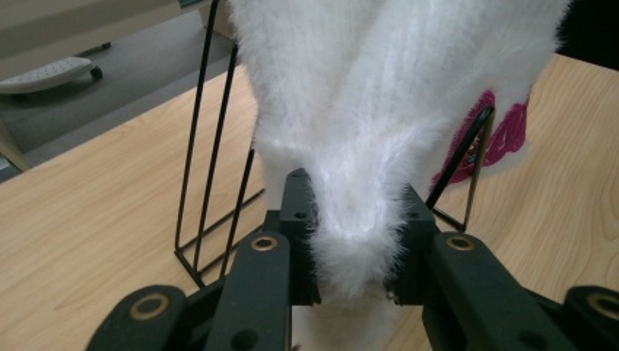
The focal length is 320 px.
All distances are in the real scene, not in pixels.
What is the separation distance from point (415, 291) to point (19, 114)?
1871mm

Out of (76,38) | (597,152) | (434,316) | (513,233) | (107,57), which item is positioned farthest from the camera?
(107,57)

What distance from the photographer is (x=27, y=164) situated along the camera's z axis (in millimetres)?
1160

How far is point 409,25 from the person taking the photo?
0.302 ft

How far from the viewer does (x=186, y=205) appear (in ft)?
0.990

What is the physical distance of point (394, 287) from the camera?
3.26 inches

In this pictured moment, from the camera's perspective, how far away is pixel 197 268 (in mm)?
258

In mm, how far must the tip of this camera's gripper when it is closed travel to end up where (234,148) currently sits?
258

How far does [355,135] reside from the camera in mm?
94

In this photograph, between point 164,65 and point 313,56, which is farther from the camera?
point 164,65

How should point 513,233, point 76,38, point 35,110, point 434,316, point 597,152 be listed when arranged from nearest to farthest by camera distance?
1. point 434,316
2. point 513,233
3. point 597,152
4. point 76,38
5. point 35,110

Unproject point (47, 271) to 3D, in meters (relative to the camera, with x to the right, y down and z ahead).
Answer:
(-0.218, 0.079, 0.261)

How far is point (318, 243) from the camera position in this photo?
0.080 metres

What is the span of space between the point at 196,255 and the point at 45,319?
0.120 metres

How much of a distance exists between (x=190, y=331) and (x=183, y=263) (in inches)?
8.54

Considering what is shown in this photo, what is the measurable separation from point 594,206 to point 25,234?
1.690ft

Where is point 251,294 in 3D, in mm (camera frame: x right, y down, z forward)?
(-10, 21, 57)

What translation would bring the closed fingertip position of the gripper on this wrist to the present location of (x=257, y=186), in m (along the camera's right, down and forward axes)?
(-0.061, 0.003, 0.202)

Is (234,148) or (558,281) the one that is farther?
(234,148)

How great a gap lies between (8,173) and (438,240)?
1487 mm

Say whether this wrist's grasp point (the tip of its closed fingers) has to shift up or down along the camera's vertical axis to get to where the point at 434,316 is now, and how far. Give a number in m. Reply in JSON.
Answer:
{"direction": "down", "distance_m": 0.024}

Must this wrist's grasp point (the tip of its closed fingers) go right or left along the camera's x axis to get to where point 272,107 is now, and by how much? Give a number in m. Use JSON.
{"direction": "left", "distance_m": 0.023}

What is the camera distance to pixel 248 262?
2.60 inches

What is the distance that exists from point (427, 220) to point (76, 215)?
1.094ft

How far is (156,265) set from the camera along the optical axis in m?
0.262

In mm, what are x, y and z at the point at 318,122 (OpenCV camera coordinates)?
(3, -18, 108)

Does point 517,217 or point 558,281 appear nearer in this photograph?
point 558,281
